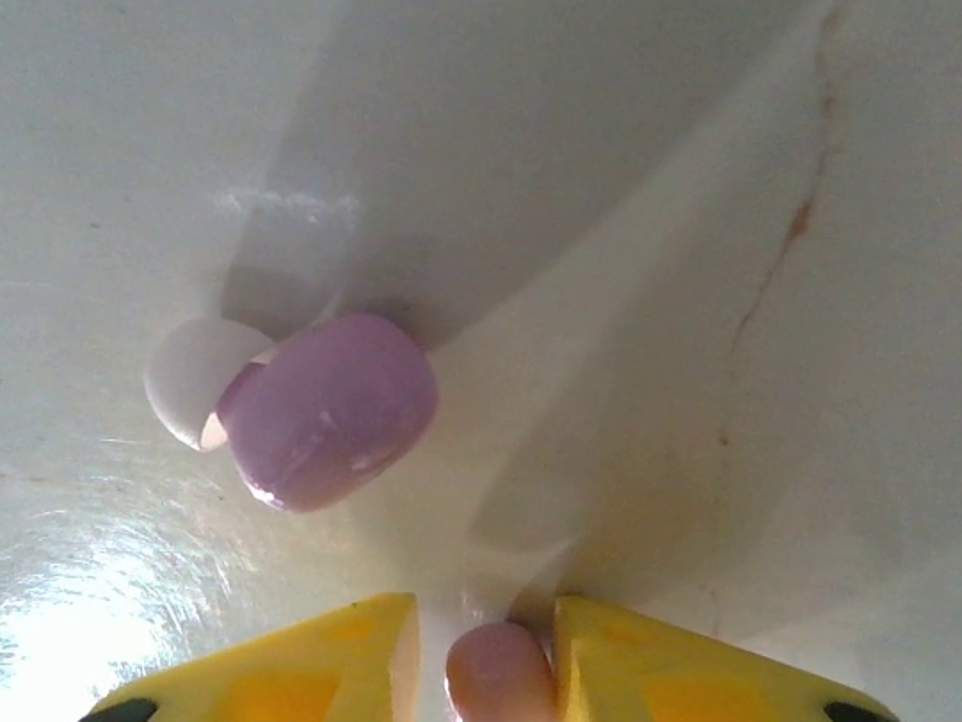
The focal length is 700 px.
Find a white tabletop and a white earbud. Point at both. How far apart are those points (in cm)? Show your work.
White tabletop: pixel (801, 164), depth ≈ 4.9 cm
White earbud: pixel (187, 383), depth ≈ 6.3 cm
Offset in the image plane ≈ 5.2 cm
Depth offset = 6.3 − 4.9 = 1.4 cm
Total distance = √(offset in the image plane² + depth offset²) = √(5.2² + 1.4²) = 5.4 cm
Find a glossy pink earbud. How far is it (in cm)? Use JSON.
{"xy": [504, 692], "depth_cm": 8.6}
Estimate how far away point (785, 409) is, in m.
0.064
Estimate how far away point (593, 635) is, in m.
0.077
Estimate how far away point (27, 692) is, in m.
0.147
